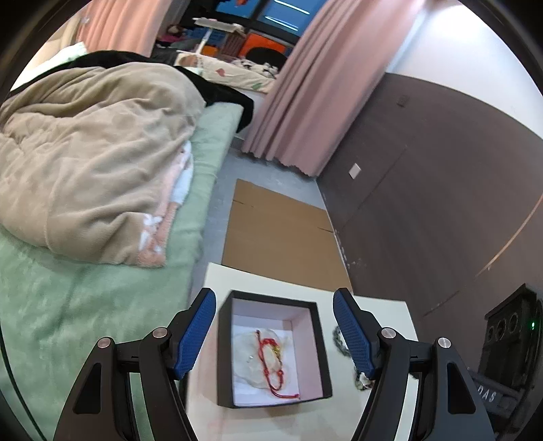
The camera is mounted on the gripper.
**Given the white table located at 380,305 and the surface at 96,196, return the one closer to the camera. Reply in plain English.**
The white table located at 380,305 and the surface at 96,196 differ in depth, and the closer of them is the surface at 96,196.

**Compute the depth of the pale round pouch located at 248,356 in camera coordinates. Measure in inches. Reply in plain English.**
The camera is separated from the pale round pouch located at 248,356 by 8.0 in.

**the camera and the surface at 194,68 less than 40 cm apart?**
no

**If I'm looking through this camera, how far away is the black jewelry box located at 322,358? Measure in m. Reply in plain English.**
The distance from the camera to the black jewelry box located at 322,358 is 0.191 m.

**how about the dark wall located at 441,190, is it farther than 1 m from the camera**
no

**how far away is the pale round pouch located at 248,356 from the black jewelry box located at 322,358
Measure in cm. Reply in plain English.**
The real-world distance between the black jewelry box located at 322,358 and the pale round pouch located at 248,356 is approximately 8.1 cm.

